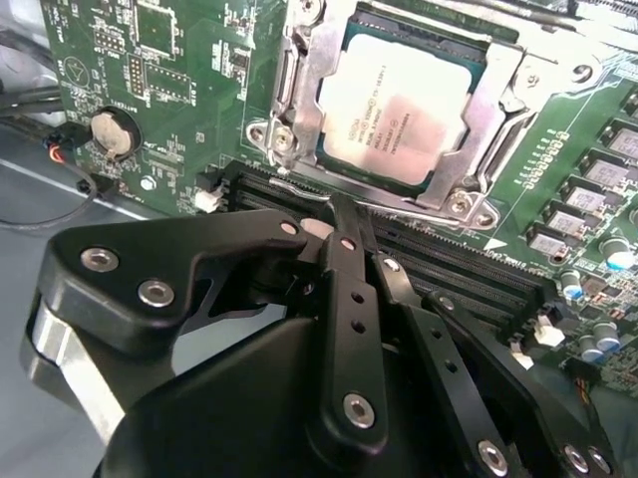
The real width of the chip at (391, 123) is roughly two inches.
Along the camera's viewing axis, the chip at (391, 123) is five inches out.
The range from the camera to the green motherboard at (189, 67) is six inches.
